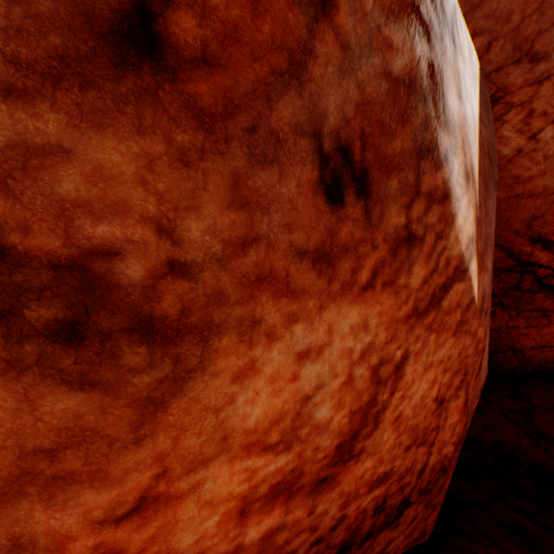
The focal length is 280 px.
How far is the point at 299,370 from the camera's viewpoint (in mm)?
1776

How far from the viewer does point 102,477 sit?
50.9 inches

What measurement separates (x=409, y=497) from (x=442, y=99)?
13.1 ft

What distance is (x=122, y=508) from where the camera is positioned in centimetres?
137

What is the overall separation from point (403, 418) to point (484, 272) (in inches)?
80.3

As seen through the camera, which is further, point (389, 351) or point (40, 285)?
point (389, 351)

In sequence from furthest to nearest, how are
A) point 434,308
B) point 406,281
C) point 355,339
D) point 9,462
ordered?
1. point 434,308
2. point 406,281
3. point 355,339
4. point 9,462

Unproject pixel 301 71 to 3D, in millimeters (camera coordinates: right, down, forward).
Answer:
(113, -945, 1273)

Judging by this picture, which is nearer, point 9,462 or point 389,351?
point 9,462

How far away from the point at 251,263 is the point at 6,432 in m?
1.26

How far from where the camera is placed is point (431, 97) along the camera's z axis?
5.84ft

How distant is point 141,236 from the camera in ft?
3.82

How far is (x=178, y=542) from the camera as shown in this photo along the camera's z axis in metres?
1.62

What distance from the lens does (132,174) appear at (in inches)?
43.9

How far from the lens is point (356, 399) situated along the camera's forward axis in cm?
220

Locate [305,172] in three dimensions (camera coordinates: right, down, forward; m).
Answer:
(0.14, -0.54, 1.42)

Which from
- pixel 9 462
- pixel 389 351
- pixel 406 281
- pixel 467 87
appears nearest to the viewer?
pixel 9 462

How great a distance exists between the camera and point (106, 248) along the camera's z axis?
3.73 ft

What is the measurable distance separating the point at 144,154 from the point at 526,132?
740 centimetres

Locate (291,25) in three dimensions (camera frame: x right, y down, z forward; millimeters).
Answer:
(62, -1085, 1195)

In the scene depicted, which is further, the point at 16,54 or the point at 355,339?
the point at 355,339

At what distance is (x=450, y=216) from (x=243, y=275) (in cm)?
184

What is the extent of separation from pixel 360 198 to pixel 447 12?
180cm
